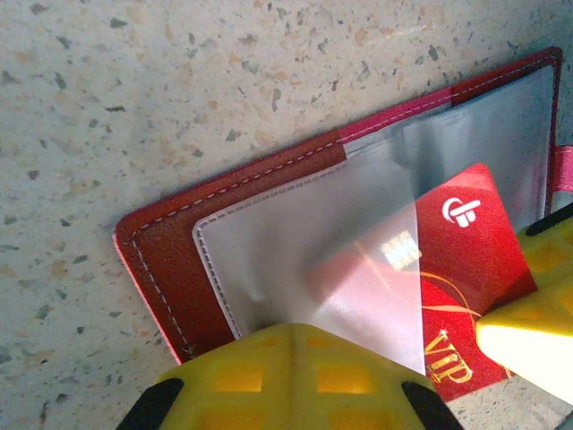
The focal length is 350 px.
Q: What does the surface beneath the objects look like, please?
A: It is a pale, speckled surface with small grey and tan flecks.
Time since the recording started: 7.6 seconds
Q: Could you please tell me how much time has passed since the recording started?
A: 7.6 seconds have passed since the recording started.
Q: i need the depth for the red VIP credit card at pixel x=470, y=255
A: about 0.100 meters
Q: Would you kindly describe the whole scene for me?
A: An open brown and pink holder with stitched edges and clear plastic sleeves lies on a speckled surface. A red card with gold lettering is partly inside one of the sleeves. Yellow gripper fingers reach in from the bottom and right of the view.
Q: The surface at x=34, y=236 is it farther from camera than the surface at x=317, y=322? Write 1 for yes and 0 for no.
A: 0
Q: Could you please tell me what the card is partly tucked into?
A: A clear plastic pocket
